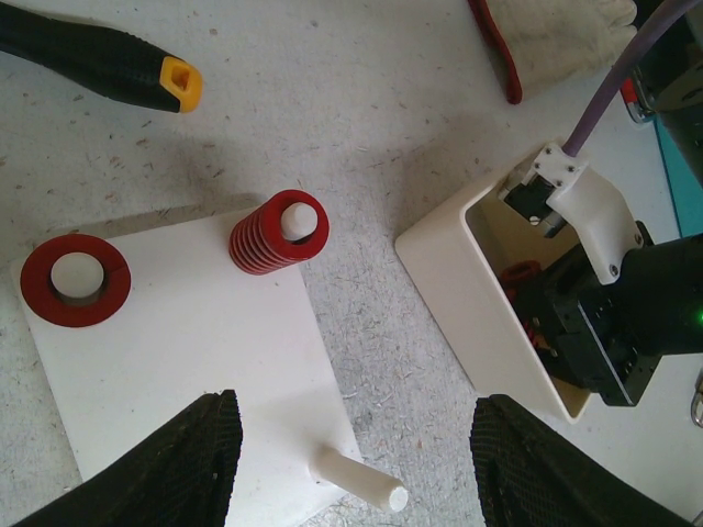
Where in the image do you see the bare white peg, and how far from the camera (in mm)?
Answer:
(359, 479), 185 mm
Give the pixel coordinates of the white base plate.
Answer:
(187, 340)
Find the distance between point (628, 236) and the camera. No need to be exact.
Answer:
From the lens, point (628, 236) is about 221 mm away.
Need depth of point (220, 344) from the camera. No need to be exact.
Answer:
As far as I can tell, point (220, 344) is 203 mm from the camera.
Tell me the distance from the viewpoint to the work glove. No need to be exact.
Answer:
Measured from the camera, the work glove is 395 mm away.
